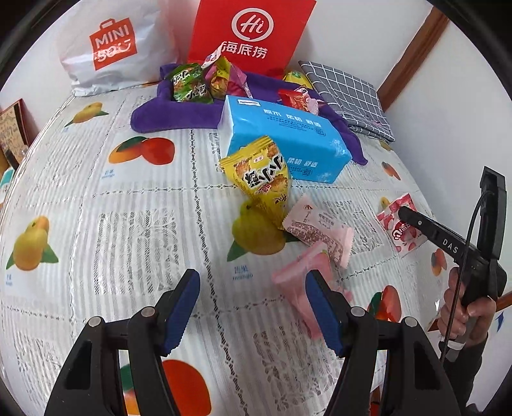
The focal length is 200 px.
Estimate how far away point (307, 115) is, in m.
0.23
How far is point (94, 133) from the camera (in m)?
0.19
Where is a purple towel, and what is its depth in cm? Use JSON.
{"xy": [159, 114], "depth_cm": 20.1}
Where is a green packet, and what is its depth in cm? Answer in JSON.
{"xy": [187, 78], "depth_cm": 21.6}
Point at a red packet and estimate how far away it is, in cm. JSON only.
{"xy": [406, 237], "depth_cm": 20.7}
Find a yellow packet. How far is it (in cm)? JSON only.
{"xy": [258, 169], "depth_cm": 16.4}
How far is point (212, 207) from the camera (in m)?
0.18
